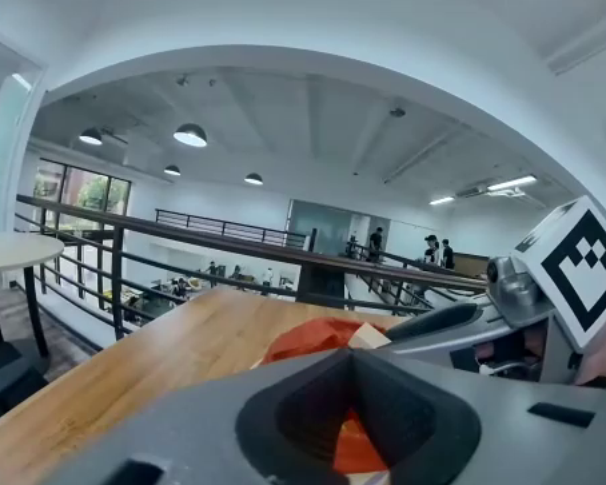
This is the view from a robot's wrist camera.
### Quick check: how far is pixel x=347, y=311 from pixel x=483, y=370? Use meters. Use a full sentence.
In the real scene, pixel x=347, y=311 and pixel x=483, y=370 are separated by 0.912m, point to point.

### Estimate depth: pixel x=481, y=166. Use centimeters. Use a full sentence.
Pixel x=481, y=166 sits 337.6cm from the camera.

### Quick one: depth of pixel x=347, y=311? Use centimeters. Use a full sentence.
The camera is separated from pixel x=347, y=311 by 95.0cm.

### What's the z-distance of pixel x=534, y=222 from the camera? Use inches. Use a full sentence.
Along the camera's viewing axis, pixel x=534, y=222 is 112.3in out.

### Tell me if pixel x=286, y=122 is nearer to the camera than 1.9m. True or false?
false

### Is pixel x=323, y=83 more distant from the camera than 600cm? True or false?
false

